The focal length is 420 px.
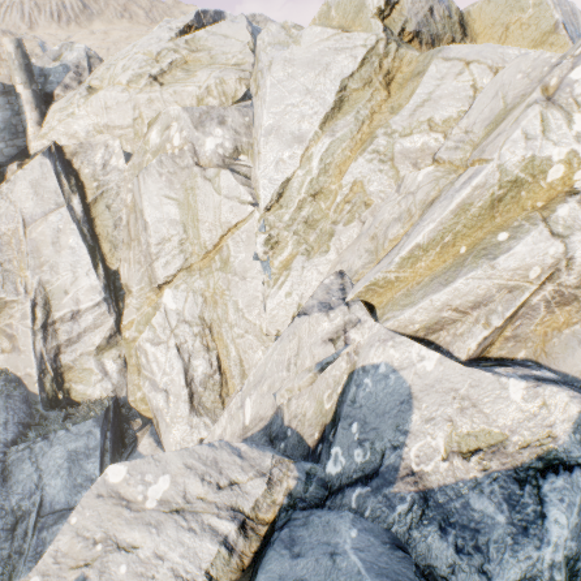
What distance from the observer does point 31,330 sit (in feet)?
64.8

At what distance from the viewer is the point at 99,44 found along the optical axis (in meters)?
52.8

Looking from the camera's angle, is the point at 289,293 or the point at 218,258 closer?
the point at 289,293

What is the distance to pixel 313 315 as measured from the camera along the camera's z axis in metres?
10.4

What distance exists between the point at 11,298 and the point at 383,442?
20.0 m

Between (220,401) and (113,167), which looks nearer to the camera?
(220,401)

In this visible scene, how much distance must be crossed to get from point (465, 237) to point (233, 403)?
745 cm

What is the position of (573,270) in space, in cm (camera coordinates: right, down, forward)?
(461, -37, 700)

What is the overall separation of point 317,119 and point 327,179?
2.24 m

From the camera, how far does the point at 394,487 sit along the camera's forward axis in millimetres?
6362

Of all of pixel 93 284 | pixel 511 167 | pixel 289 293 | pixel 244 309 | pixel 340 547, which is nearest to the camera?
pixel 340 547

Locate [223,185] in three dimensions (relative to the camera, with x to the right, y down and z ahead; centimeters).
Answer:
(-257, -404, 1545)

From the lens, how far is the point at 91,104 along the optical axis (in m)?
20.5

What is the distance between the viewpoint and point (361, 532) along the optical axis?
6.01m

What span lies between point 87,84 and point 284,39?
12.0 meters

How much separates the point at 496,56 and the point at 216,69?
1285 centimetres

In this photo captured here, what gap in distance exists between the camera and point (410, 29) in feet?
48.9

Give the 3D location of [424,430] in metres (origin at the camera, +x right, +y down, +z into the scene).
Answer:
(2.00, 2.07, 6.66)

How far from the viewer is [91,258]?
19807mm

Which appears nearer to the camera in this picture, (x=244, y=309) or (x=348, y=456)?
(x=348, y=456)

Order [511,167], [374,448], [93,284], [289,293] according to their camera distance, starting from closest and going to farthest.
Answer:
[374,448]
[511,167]
[289,293]
[93,284]

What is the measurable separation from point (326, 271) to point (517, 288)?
252 inches

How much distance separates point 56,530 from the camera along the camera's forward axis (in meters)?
16.8
